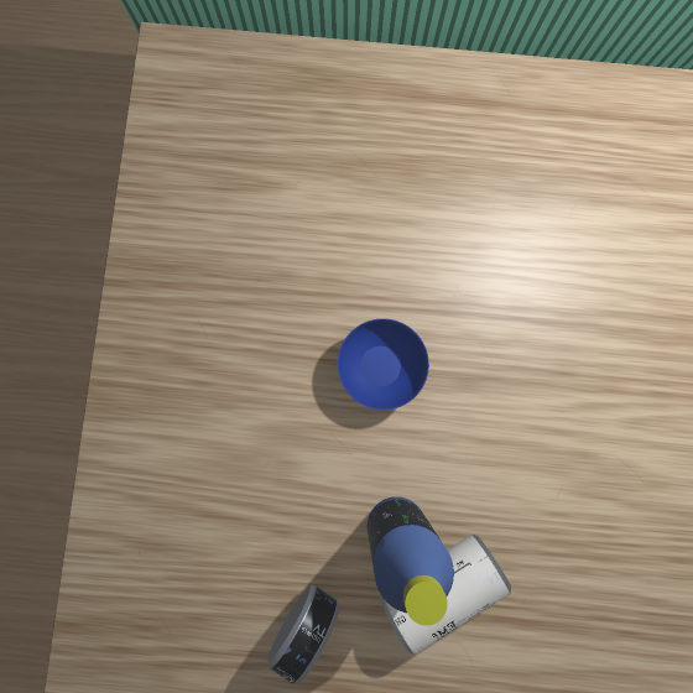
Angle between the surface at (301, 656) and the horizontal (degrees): 2°
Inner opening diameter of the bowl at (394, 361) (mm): 97 millimeters
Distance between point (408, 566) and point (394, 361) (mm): 242 millimeters
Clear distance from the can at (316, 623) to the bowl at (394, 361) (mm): 193 millimeters
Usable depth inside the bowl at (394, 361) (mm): 40 millimeters
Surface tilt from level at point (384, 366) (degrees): 0°
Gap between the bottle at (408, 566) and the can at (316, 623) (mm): 59 millimeters
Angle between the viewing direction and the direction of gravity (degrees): 6°
